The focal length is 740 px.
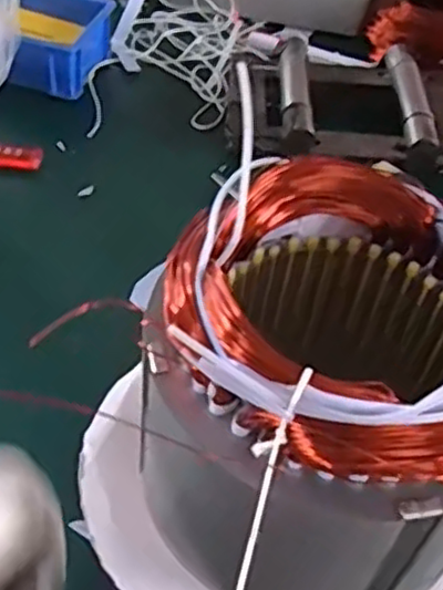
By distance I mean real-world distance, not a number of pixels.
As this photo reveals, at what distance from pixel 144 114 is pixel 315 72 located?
0.15 metres

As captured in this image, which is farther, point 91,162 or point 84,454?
point 91,162

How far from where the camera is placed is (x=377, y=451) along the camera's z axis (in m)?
0.24

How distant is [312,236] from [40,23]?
0.42 metres

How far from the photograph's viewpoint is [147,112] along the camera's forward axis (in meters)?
0.66

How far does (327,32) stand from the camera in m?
0.78

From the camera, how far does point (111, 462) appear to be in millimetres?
399

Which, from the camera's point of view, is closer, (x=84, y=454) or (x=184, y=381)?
(x=184, y=381)

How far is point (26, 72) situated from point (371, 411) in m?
0.50

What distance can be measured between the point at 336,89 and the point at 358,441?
1.611 ft

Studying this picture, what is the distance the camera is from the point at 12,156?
588 millimetres

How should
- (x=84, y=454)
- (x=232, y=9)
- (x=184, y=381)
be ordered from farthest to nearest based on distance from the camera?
(x=232, y=9) → (x=84, y=454) → (x=184, y=381)

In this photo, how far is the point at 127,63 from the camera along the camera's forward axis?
705 mm

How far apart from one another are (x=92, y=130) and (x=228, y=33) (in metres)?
0.20

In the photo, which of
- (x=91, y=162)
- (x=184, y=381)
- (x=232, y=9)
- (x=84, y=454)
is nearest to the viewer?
(x=184, y=381)

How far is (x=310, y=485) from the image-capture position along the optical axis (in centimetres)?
26.3

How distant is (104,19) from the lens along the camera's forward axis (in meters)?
0.68

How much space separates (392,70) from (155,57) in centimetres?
22.0

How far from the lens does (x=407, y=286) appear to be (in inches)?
13.36

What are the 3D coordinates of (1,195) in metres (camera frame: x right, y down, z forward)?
(-0.176, -0.080, 0.575)

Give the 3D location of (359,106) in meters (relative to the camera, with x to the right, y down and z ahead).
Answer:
(0.121, -0.169, 0.683)

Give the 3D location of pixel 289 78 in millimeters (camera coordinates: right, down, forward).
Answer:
(56, -183, 636)
